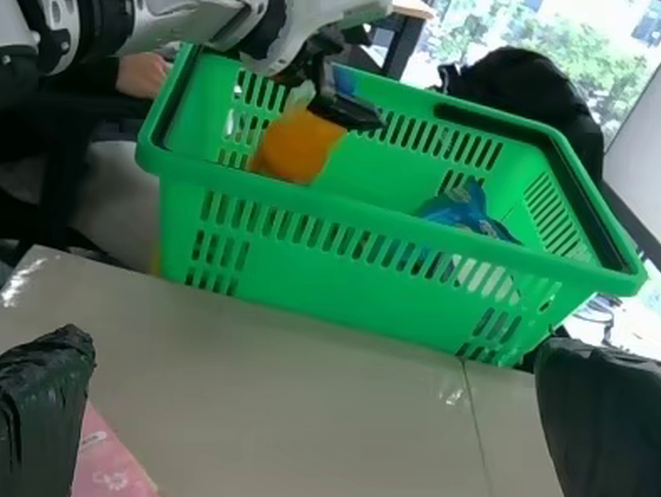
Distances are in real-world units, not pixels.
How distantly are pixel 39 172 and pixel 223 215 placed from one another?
2.009 feet

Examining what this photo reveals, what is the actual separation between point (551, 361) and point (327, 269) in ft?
1.43

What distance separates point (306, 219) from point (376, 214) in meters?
0.05

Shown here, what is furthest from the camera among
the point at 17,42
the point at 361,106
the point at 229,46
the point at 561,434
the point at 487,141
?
the point at 487,141

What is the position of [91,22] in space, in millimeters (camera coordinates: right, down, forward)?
(-119, -112, 325)

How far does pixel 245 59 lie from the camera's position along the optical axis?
448mm

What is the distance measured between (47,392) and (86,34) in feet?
0.96

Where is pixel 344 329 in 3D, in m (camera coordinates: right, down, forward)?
(0.011, 0.070, 0.568)

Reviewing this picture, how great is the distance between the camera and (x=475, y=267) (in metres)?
0.54

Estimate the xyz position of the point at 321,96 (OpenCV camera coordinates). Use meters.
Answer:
(-0.008, -0.106, 0.480)

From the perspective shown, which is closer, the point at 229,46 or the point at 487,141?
the point at 229,46

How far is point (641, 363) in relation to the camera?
0.277 feet

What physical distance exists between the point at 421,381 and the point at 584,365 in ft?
1.53

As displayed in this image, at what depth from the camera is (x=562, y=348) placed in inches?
3.80

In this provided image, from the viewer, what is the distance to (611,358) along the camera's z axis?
0.285 ft

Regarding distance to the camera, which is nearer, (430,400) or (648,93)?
(430,400)

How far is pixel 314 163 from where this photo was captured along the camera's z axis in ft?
2.04

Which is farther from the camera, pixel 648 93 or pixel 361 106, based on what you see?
pixel 648 93

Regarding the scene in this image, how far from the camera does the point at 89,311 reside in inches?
18.79

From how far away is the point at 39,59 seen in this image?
0.31 meters

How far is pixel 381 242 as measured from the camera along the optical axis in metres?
0.51

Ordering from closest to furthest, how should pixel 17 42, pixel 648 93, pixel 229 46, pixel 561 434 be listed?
pixel 561 434
pixel 17 42
pixel 229 46
pixel 648 93

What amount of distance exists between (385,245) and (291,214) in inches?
3.08
